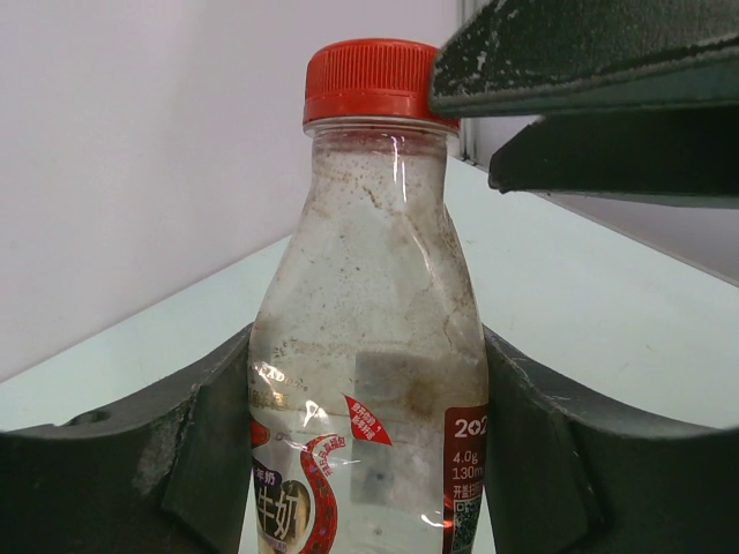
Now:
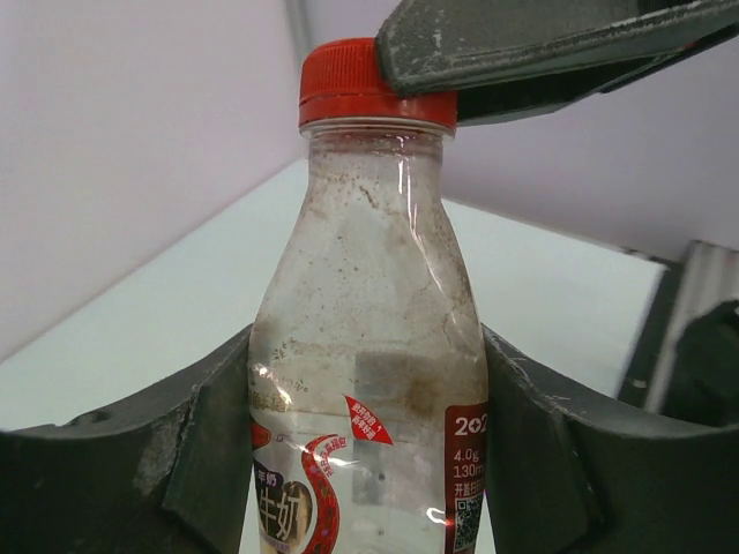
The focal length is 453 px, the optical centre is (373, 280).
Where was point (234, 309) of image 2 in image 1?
hidden
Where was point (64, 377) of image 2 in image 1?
[201, 329]
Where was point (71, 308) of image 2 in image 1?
[221, 267]
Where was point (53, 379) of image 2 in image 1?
[193, 328]
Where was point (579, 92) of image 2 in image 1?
moved
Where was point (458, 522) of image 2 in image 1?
moved
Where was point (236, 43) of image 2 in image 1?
[413, 31]
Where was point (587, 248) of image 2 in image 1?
out of view
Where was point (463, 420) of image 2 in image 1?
moved
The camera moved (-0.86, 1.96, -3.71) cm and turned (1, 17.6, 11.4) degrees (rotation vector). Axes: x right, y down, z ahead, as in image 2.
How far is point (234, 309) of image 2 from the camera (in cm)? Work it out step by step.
Match in image 1: hidden, so can't triangulate
Depth by eye ~ 65.4 cm
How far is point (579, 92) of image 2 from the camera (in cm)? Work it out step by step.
Match in image 1: it moved, so can't triangulate
Depth by eye ~ 15.1 cm
